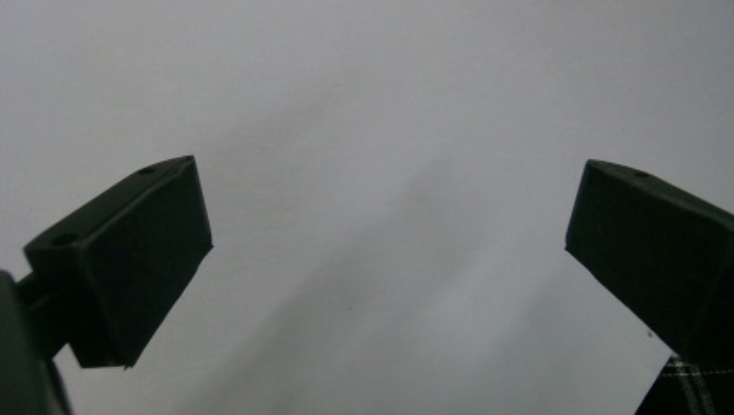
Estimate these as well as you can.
Query: At what distance from the camera does pixel 641,44 appear?
1: 10.2 centimeters
2: 21.1 centimeters
3: 43.9 centimeters
Result: 2
Query: If I'm looking through this camera, how far away is pixel 108,165?
1: 50.6 centimeters
2: 17.0 centimeters
3: 29.4 centimeters
Result: 2
Query: depth of pixel 423,306
1: 8.3 centimeters
2: 27.3 centimeters
3: 15.1 centimeters
4: 4.6 centimeters
Result: 3
Query: Depth comparison between pixel 553,308 and pixel 253,21: which is farther?
1: pixel 253,21
2: pixel 553,308
Result: 1
